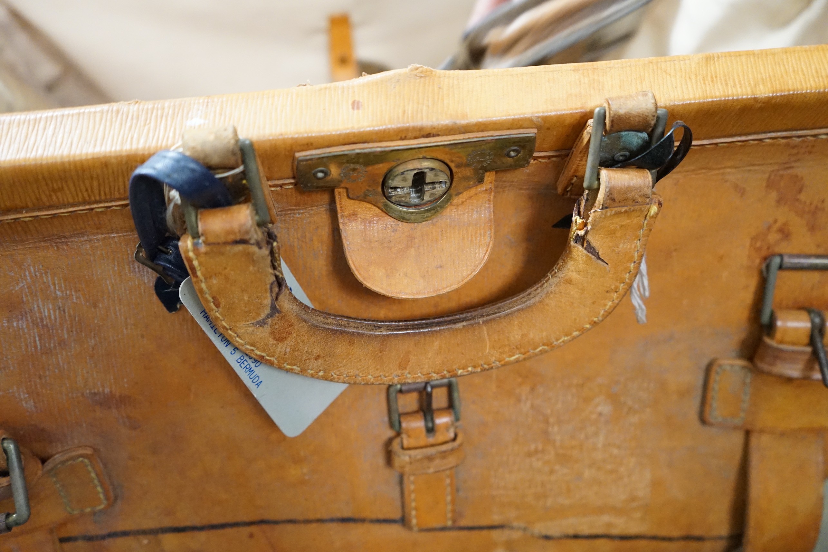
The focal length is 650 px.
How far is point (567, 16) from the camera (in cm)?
32.2
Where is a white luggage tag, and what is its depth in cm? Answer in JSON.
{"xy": [266, 378], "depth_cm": 22.8}
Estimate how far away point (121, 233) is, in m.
0.21
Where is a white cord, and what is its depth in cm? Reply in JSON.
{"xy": [640, 292], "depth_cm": 24.1}
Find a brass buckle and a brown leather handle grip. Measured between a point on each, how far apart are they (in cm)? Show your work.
Brass buckle: pixel (425, 402), depth ≈ 25.7 cm
Brown leather handle grip: pixel (429, 341), depth ≈ 21.7 cm
Offset across the image ≈ 2.8 cm
Depth offset = 25.7 - 21.7 = 4.0 cm
Distance = √(offset across the image² + depth offset²) = √(2.8² + 4.0²) = 4.9 cm
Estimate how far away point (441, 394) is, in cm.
26.1
